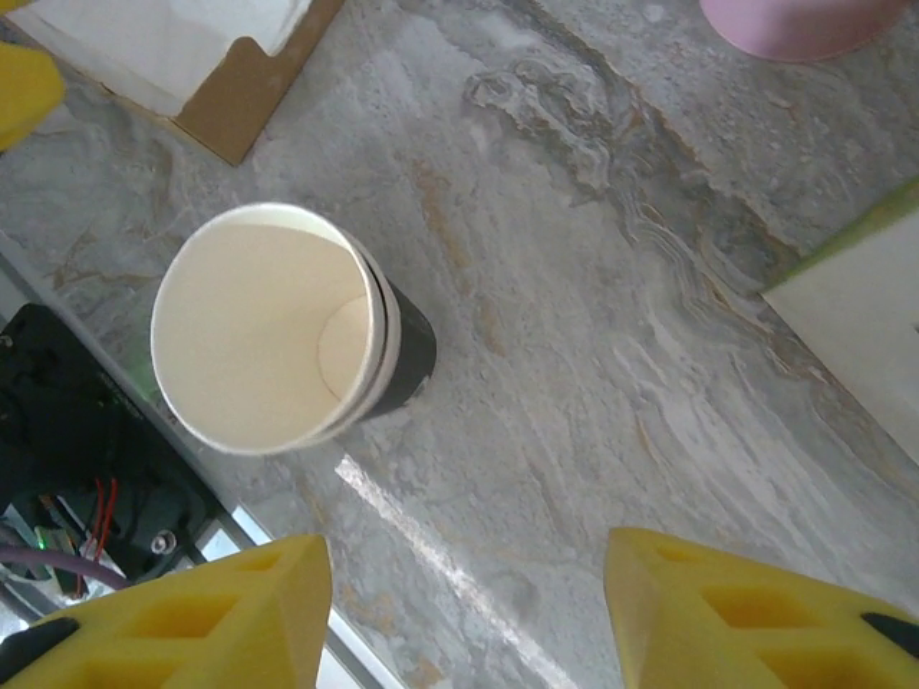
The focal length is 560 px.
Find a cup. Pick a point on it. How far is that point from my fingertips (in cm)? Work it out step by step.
Where the fingertips would meet: pixel (467, 557), depth ≈ 9.3 cm
Cup: pixel (285, 340), depth ≈ 27.0 cm
Forward = object depth - fingertip depth = 27.0 - 9.3 = 17.7 cm
Right of the fingertips ≈ -8.6 cm
Down from the fingertips ≈ -3.7 cm
Total distance = √(forward² + right² + down²) = √(17.7² + (-8.6)² + (-3.7)²) = 20.0 cm
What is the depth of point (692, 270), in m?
0.286
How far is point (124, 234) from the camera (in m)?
0.371
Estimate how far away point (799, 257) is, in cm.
27.5
